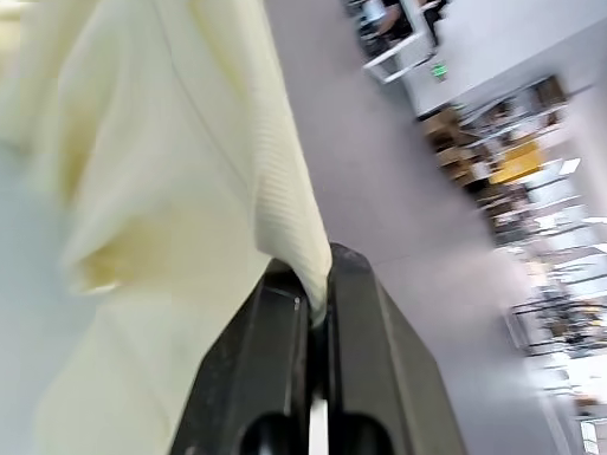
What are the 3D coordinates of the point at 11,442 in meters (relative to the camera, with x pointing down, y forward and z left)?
(0.113, 0.194, 0.154)

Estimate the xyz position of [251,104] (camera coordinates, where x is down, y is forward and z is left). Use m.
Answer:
(-0.024, 0.072, 0.010)

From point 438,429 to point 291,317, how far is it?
1.13 inches

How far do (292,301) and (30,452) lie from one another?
22.3cm

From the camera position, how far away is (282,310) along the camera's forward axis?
0.064m

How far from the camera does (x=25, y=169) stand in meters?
0.239

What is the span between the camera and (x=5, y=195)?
0.231 meters

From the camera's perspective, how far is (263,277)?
69mm

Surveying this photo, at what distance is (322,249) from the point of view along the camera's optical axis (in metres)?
0.072

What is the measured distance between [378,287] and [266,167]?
0.032 m

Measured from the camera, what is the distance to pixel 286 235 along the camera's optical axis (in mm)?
69

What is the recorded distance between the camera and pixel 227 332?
0.207 ft

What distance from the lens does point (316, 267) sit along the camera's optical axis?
0.069 meters

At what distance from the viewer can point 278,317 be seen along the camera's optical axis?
6.3 centimetres

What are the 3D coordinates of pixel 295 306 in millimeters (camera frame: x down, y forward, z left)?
(14, 65, 1)
